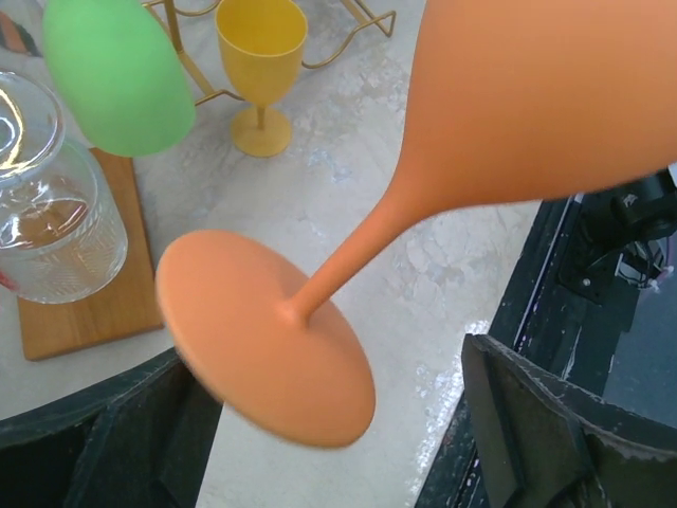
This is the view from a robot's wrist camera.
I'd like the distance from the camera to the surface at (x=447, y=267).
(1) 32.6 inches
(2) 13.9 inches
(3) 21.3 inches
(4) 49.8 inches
3
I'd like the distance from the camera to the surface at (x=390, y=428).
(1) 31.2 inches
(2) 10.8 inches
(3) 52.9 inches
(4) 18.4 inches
4
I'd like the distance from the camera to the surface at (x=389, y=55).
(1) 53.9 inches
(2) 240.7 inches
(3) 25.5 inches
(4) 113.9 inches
3
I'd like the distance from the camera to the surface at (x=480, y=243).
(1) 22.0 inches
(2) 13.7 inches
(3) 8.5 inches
1
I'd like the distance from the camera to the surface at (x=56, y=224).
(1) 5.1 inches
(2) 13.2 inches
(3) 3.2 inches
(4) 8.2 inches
4
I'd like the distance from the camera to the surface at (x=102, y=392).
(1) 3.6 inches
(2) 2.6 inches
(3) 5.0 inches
1
